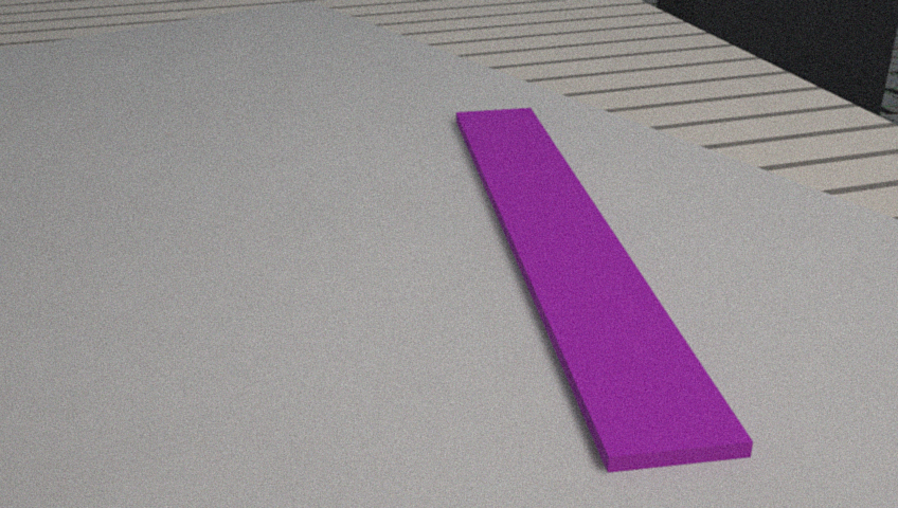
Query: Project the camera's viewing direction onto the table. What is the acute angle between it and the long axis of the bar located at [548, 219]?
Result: 7°
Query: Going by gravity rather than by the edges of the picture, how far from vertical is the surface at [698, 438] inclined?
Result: 90°
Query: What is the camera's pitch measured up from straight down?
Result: 62°
